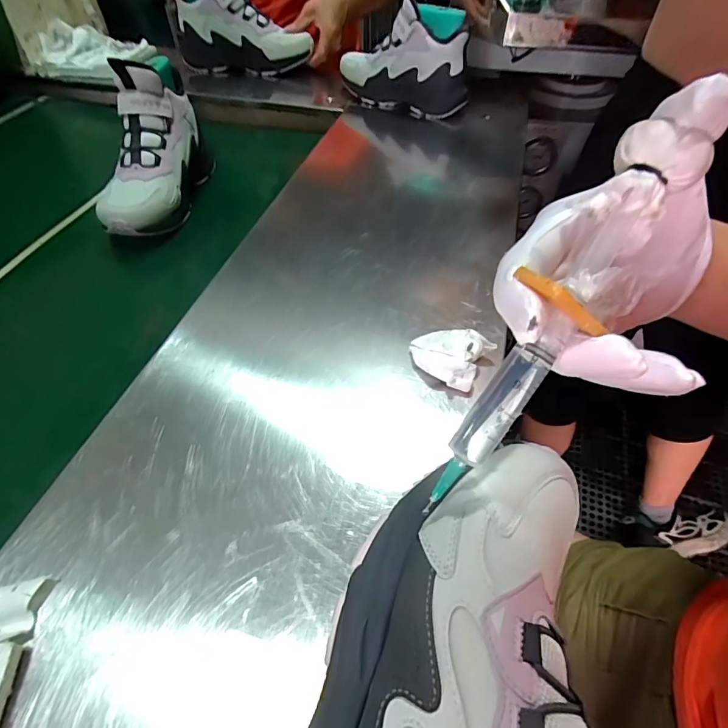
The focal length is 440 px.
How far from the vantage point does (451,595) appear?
0.533 feet

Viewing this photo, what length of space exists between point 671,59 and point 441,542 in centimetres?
47.3

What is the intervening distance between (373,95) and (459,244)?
1.358ft

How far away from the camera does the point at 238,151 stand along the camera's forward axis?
2.836 ft

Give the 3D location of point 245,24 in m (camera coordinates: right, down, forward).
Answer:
(-0.210, -0.601, 0.781)

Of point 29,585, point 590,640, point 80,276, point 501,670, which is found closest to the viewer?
point 501,670

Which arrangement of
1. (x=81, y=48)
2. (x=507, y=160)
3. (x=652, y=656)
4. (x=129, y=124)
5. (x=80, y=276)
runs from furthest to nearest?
(x=81, y=48) > (x=507, y=160) > (x=80, y=276) > (x=129, y=124) > (x=652, y=656)

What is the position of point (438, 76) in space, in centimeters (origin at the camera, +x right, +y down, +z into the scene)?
(11.3, -43.5, 66.8)

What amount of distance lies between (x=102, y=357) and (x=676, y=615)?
2.680 ft

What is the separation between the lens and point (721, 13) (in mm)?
349

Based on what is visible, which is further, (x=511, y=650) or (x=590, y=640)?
(x=590, y=640)

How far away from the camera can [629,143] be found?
0.555ft

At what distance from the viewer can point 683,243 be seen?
0.209 meters

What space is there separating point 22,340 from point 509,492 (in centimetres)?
75.4

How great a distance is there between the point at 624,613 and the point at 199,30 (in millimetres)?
1063

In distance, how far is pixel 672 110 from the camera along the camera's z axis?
15.9cm

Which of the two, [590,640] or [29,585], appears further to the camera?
[590,640]

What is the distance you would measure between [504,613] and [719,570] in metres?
1.147

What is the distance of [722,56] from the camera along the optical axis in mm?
371

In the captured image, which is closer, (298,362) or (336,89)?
(298,362)

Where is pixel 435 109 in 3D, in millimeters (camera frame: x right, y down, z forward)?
(113, -403, 700)

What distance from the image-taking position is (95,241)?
2.045 feet

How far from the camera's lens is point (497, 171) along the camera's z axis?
0.761m
